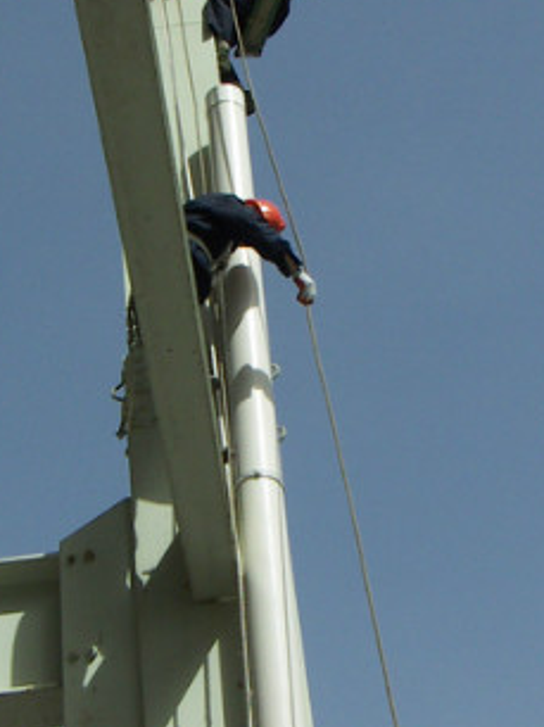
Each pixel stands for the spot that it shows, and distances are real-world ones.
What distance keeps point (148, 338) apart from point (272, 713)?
1191mm

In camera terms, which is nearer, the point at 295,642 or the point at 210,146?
the point at 295,642

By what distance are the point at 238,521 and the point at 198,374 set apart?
78 cm

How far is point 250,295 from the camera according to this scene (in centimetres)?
567

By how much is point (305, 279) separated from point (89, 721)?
2222 mm

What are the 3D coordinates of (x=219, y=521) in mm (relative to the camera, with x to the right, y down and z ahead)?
(-167, 504, 4626)

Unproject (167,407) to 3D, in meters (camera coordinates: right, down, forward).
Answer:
(-0.31, 0.13, 4.31)

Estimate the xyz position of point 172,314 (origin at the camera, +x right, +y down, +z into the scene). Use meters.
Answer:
(-0.28, -0.14, 4.14)

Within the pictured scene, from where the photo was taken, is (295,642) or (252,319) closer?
(295,642)

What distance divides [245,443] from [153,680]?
88 cm

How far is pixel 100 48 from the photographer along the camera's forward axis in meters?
3.62

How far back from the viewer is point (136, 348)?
5325 mm

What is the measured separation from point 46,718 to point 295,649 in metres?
0.92

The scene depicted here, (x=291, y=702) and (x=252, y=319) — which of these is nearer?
(x=291, y=702)

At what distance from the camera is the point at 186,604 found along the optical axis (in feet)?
15.8

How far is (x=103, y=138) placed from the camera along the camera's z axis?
12.4 ft

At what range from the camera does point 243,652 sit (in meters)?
4.55

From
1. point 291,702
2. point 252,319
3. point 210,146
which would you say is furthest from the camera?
point 210,146

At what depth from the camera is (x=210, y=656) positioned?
15.4ft

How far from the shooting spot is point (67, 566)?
495 centimetres

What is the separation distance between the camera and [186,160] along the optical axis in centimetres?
668

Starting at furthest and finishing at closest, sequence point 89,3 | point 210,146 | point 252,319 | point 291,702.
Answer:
point 210,146
point 252,319
point 291,702
point 89,3

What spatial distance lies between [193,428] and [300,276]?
1.80m
